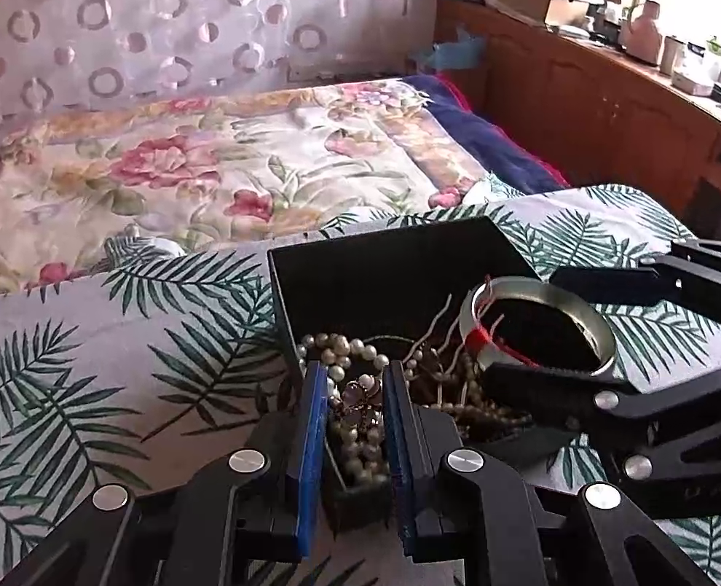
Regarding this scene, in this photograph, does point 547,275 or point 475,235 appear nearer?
point 475,235

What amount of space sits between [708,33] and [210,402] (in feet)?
6.601

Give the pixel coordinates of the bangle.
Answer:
(597, 322)

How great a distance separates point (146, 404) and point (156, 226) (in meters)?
0.622

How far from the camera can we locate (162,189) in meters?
0.843

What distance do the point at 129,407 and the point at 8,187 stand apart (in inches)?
36.15

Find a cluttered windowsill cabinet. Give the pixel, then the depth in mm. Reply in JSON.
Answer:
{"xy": [590, 60], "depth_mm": 1230}

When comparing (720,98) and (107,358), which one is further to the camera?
(720,98)

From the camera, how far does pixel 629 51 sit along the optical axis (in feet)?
4.139

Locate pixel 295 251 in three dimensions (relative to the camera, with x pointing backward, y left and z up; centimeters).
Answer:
(-21.8, 3.2, 2.0)

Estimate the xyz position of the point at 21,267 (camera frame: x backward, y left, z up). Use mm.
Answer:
(-615, 589, 34)

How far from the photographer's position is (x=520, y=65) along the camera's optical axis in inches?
60.50

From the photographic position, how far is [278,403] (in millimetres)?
221

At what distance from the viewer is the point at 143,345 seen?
0.237 meters

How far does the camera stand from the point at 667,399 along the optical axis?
104mm

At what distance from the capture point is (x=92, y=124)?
3.387 ft

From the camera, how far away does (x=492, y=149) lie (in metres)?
1.060

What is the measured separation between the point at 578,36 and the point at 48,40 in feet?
6.952

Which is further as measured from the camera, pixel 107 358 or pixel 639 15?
pixel 639 15

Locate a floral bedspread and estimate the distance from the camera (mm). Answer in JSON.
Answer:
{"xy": [226, 176], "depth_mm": 892}
